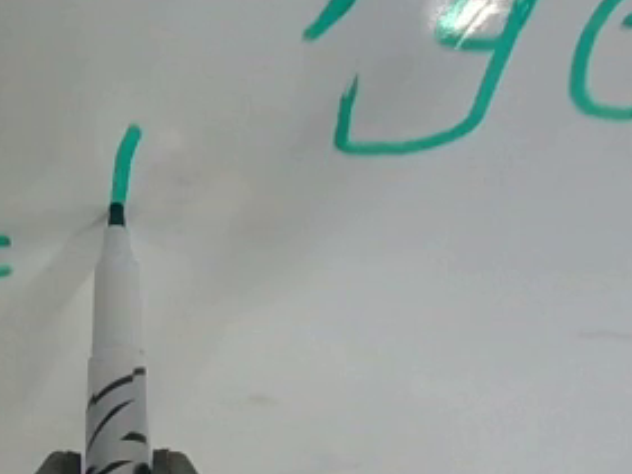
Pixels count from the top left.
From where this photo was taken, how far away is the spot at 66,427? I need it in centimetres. about 22.1 cm
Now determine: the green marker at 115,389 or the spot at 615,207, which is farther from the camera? the spot at 615,207
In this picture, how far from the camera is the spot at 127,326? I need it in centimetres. about 15.9 cm
